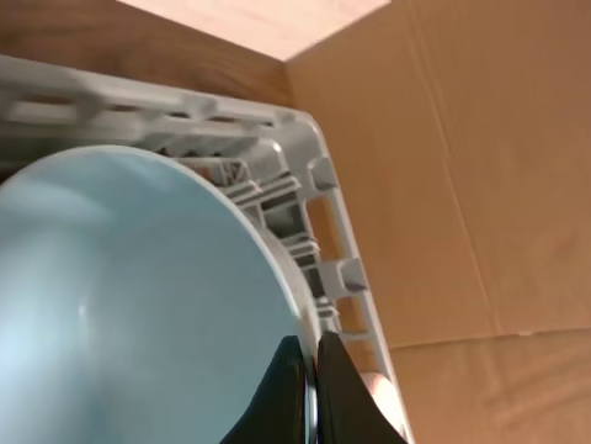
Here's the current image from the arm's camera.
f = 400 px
Of the surface at (418,32) and the surface at (113,132), the one with the larger depth is the surface at (418,32).
Relative to the surface at (14,63), the rack at pixel (337,234) is further back by 0.208 metres.
The real-world distance between the rack at pixel (337,234) and the surface at (281,225) is approximately 0.060 metres.
The z-distance from the camera to the surface at (126,70) is 0.330 metres.
By my estimate, the surface at (281,225) is 0.394 metres from the camera.
The surface at (422,238) and the surface at (418,32) are 0.237 metres apart.
